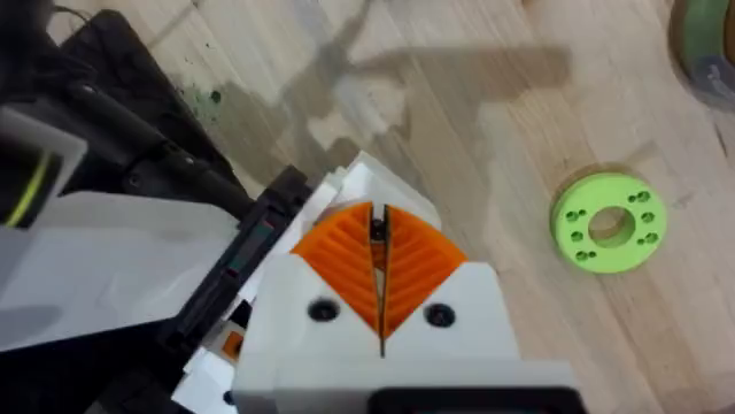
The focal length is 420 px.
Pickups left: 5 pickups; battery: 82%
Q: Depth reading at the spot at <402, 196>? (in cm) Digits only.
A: 21
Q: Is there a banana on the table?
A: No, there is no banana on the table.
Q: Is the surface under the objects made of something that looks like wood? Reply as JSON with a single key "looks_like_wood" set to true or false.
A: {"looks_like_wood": true}
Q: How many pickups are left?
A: There are 5 pickups left.
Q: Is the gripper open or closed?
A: The gripper is closed, or very nearly so.
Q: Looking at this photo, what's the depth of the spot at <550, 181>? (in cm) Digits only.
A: 36
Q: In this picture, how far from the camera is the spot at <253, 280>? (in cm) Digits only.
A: 19
